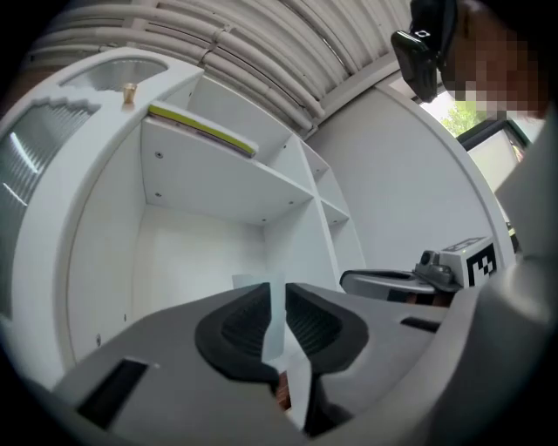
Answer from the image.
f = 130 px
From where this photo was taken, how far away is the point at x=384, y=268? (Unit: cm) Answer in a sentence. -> The distance between the lens and the point at x=384, y=268 is 63.3 cm.
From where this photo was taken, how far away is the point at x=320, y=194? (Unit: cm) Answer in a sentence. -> The distance between the lens and the point at x=320, y=194 is 67.1 cm.
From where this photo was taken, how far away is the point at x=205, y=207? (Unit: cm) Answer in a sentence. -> The distance between the lens and the point at x=205, y=207 is 32.0 cm.
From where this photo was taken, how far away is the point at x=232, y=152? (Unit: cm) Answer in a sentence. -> The distance between the lens and the point at x=232, y=152 is 19.6 cm.
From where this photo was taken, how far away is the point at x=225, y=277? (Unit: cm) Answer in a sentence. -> The distance between the lens and the point at x=225, y=277 is 33.6 cm.
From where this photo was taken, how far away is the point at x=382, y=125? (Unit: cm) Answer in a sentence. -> The distance between the lens and the point at x=382, y=125 is 73.7 cm.
